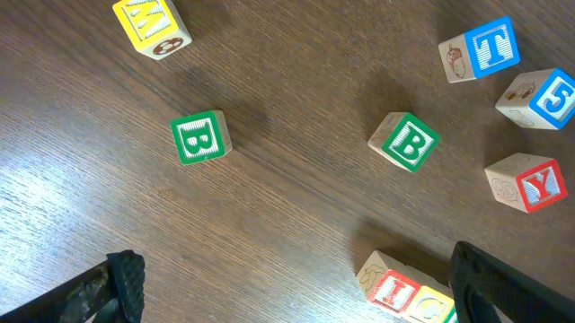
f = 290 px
If the picture were gradually cropped from its left side, which of the wooden cube at pixel (524,176) or the yellow block at pixel (148,22) would survive longer?
The wooden cube.

Suppose the frame gets spun around a half turn. Would the wooden cube at pixel (524,176) then be to the right or left of the yellow block at pixel (148,22)?
Left.

